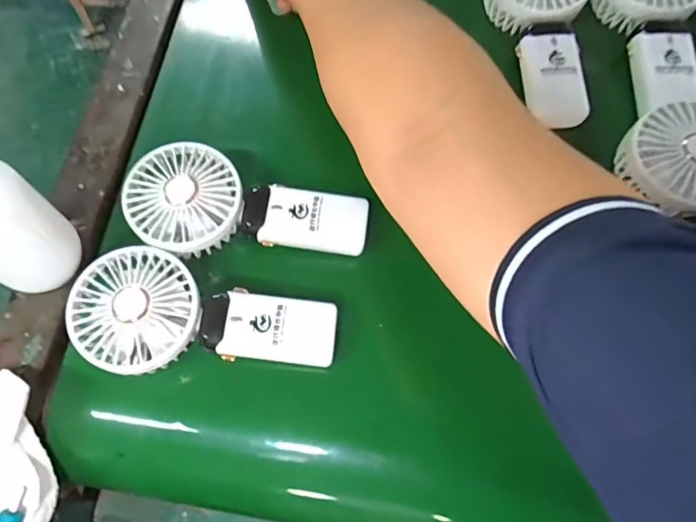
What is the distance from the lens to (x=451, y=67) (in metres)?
0.254

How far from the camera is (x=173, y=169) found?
0.364m

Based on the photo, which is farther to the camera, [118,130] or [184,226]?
[118,130]

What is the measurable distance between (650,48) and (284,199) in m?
0.333

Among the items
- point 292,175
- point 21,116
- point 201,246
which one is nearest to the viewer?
point 201,246

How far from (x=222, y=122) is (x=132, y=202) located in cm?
13.1

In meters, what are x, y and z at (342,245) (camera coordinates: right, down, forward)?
(-0.006, -0.012, 0.372)

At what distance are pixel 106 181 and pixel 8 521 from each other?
260 millimetres

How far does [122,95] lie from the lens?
0.439 meters

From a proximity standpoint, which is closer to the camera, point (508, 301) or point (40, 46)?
point (508, 301)

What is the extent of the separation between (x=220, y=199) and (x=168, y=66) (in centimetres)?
19.0

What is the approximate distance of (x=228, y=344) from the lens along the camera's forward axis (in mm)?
334

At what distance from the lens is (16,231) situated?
0.296m

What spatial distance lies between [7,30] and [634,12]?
1.714 m

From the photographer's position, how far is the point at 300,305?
347mm

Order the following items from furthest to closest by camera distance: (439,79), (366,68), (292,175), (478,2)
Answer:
(478,2)
(292,175)
(366,68)
(439,79)

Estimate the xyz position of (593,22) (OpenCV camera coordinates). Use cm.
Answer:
(22.7, -22.4, 48.3)

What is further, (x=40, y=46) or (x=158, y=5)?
(x=40, y=46)

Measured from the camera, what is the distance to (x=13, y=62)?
54.51 inches

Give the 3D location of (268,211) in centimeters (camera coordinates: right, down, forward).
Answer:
(-6.1, -3.7, 36.5)

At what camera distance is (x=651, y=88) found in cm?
42.4

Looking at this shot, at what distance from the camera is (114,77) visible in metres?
0.449

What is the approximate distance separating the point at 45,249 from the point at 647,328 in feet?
1.133
